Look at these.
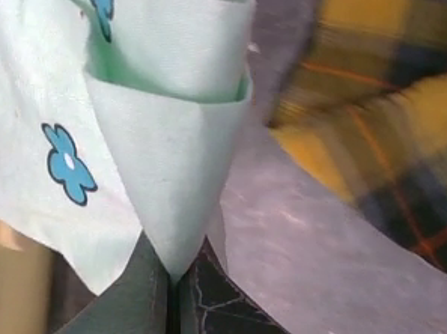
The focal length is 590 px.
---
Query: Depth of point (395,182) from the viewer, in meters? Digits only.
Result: 0.316
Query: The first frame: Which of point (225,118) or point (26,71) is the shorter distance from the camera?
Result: point (225,118)
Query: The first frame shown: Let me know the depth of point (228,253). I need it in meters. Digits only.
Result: 0.374
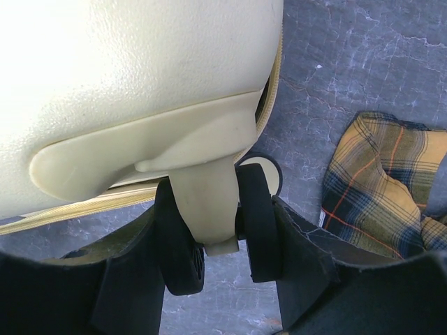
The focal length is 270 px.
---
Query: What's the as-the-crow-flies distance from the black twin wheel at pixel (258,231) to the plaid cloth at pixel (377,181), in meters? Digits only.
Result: 0.237
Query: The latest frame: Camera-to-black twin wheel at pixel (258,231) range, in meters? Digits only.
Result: 0.106
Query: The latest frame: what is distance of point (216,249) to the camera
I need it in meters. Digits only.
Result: 0.117
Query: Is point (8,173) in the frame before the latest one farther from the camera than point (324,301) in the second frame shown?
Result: Yes.
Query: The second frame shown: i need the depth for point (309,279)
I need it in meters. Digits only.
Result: 0.077
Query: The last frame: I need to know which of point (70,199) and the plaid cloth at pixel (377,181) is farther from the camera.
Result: plaid cloth at pixel (377,181)
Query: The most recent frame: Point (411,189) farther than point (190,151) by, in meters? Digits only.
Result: 0.211
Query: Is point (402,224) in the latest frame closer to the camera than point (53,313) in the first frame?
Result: Yes.
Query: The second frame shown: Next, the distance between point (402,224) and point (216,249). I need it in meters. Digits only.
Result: 0.251
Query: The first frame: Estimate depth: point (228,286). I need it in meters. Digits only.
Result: 0.102
